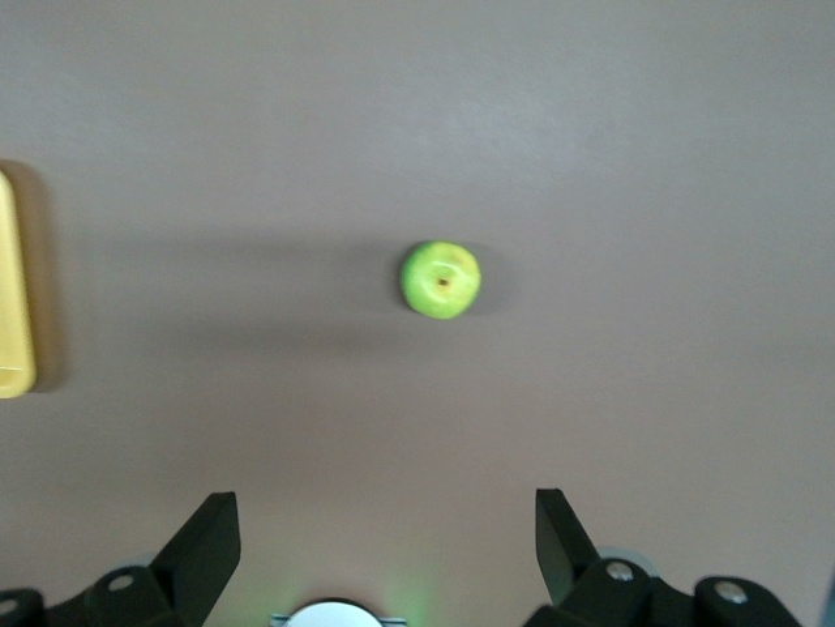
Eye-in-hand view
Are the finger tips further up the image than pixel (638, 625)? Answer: yes
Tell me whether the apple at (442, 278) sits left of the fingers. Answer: no
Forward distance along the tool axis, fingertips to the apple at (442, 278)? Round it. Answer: about 14 in
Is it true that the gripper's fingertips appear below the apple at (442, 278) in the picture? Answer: yes
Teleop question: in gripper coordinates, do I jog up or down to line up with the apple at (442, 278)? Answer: up
